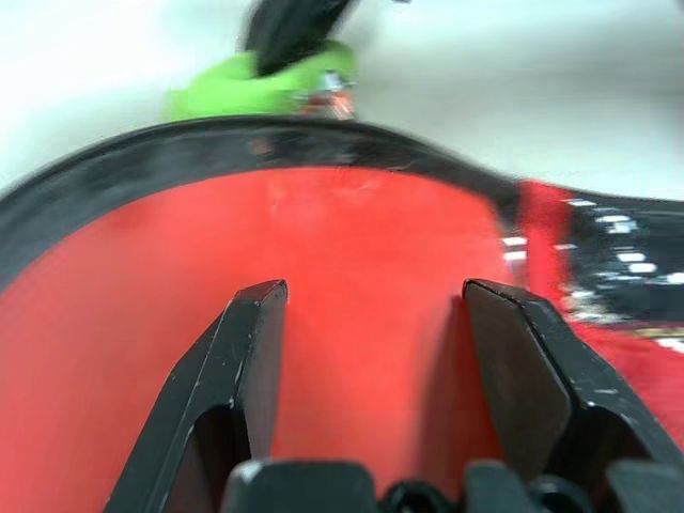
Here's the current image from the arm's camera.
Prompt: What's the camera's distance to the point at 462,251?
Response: 11.8 centimetres.

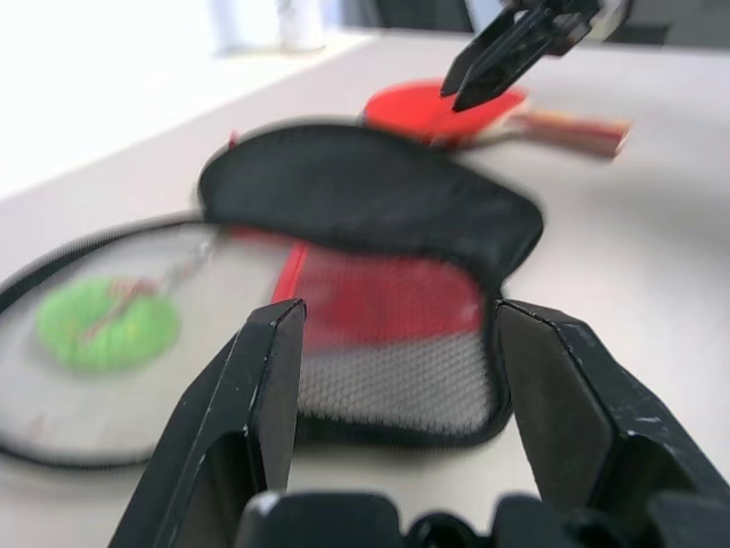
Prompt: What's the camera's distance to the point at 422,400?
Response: 20.2 centimetres.

